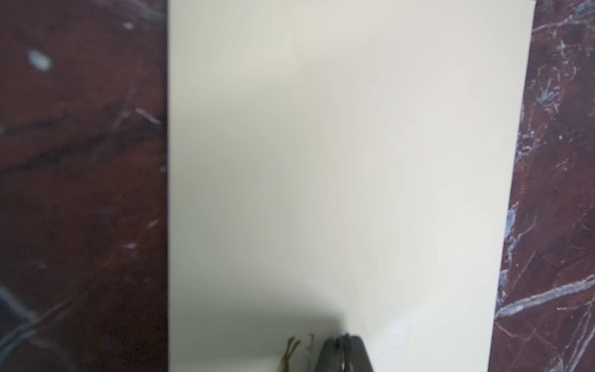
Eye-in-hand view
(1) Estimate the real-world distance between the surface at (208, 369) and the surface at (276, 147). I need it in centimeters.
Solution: 5.3 cm
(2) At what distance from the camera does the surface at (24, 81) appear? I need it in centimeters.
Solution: 6.7 cm
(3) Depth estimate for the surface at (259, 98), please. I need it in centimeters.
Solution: 7.9 cm
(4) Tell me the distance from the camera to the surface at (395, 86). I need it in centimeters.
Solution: 9.0 cm
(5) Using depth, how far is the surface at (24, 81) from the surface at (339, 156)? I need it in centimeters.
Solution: 6.5 cm
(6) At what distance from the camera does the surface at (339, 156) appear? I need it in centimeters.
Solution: 8.8 cm
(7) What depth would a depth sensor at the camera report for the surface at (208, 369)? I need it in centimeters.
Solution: 8.9 cm
